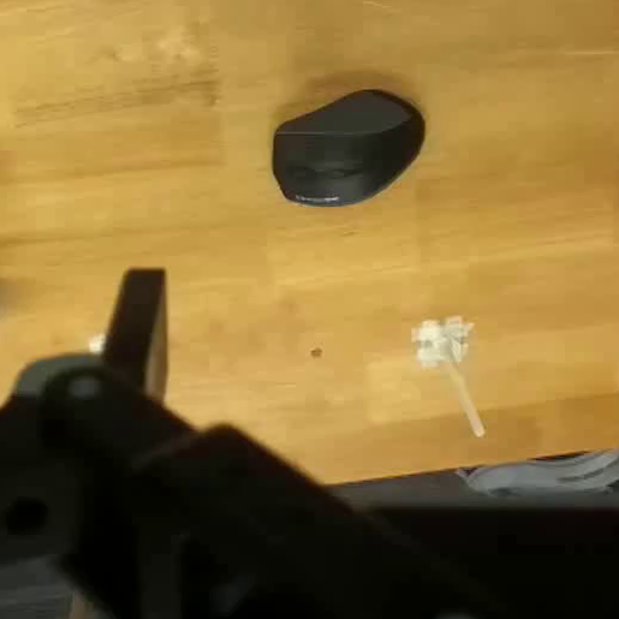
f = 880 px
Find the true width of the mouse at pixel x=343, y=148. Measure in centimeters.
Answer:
6.6
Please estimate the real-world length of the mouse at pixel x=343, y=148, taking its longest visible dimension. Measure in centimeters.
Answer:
10.4
